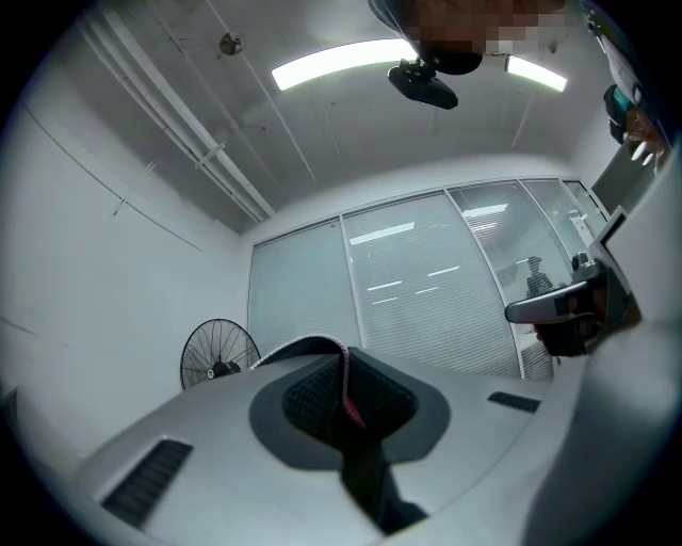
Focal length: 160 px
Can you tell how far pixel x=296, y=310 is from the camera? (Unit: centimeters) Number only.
124.5
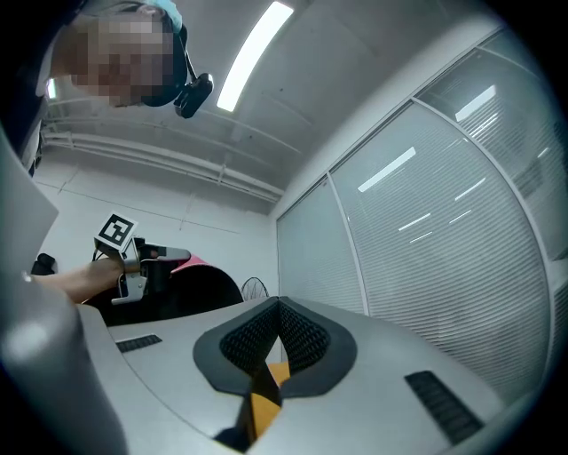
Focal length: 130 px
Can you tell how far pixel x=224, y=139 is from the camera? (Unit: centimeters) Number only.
187.9
